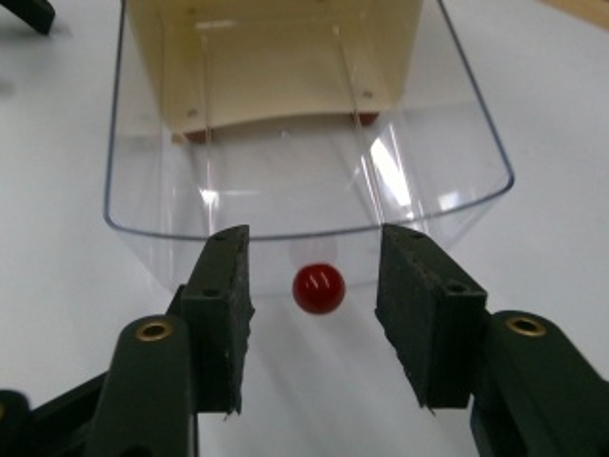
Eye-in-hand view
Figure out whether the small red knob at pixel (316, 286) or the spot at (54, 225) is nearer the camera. small red knob at pixel (316, 286)
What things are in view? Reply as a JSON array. ["gripper fingers", "clear plastic bin", "red round knob", "beige part", "white surface"]
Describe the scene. A dark two-fingered gripper is open in front of a clear plastic bin or drawer with a beige part behind it. A shiny red ball-shaped knob sits at the front of the clear plastic, between the fingers. Everything rests on a pale, plain surface.
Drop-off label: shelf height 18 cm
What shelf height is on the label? The label gives a shelf height of 18 cm.
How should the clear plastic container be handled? Gently, without squeezing its walls hard.
